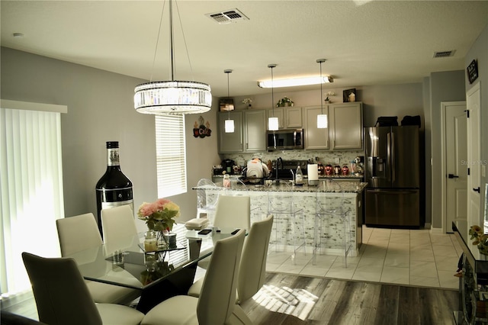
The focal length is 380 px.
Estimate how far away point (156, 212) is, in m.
2.96
